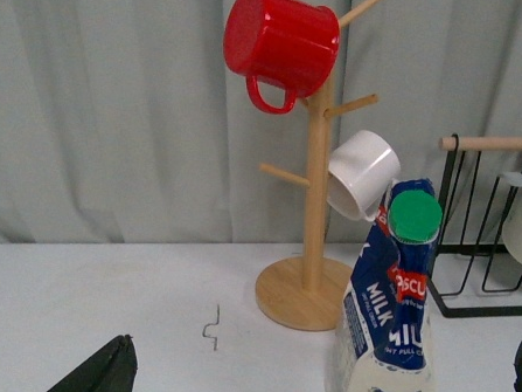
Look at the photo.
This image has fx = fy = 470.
**Is the milk at a distance of less than 400 mm from the tips of the gripper fingers? True or false?**
True.

